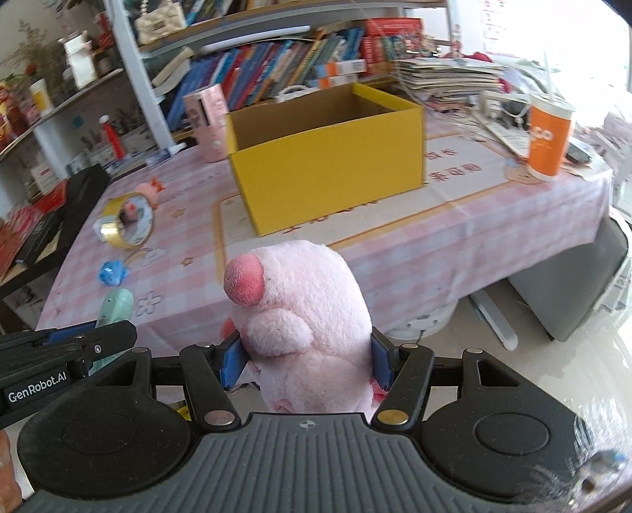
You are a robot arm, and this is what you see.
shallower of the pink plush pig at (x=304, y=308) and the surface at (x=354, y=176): the pink plush pig at (x=304, y=308)
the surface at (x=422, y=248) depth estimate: 13.2 in
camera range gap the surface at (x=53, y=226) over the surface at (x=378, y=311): 6.1 in
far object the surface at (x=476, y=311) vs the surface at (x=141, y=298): the surface at (x=476, y=311)
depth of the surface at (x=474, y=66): 20.6 in
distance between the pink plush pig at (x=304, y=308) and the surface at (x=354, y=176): 10.9 in
